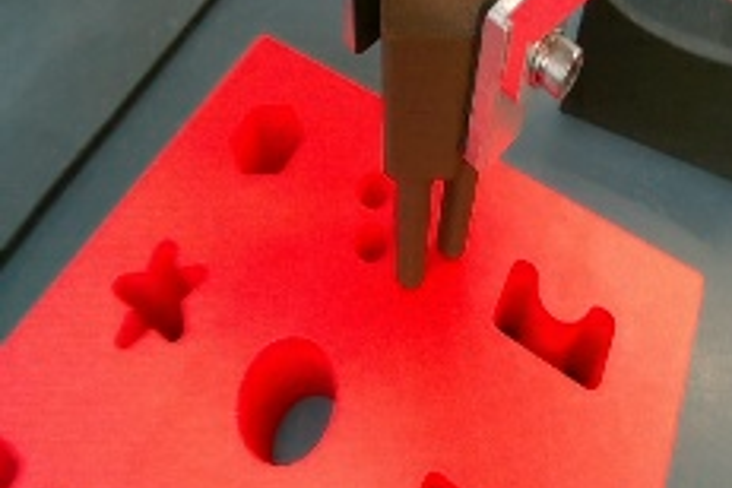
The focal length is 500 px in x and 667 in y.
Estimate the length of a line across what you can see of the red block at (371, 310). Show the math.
Actual size ≈ 25.9 cm
Edges: (36, 310), (695, 310)
Size in the image = 695 − 36 = 659 px
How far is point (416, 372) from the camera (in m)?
0.181
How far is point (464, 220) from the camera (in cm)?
17.7
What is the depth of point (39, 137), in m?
0.280
